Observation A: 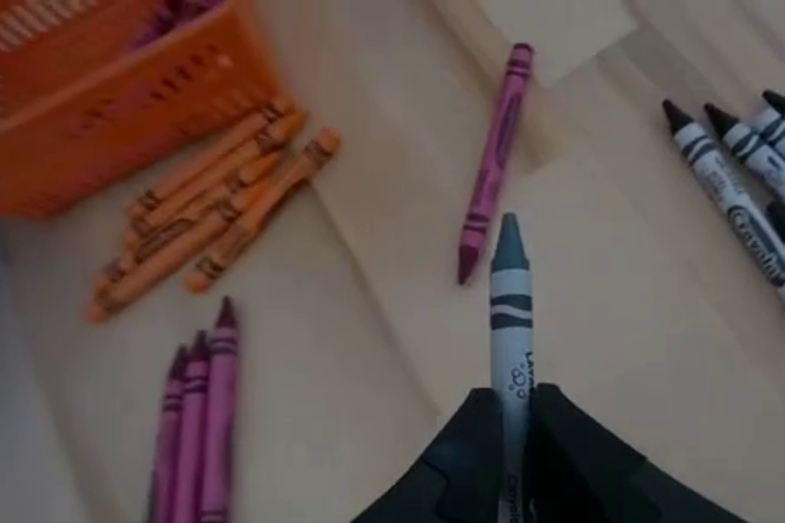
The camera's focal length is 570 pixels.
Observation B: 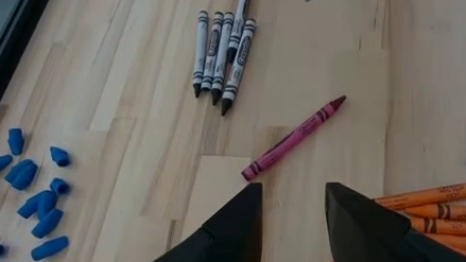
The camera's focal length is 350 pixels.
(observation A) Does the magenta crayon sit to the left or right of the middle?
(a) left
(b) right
b
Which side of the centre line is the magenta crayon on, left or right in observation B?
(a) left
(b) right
b
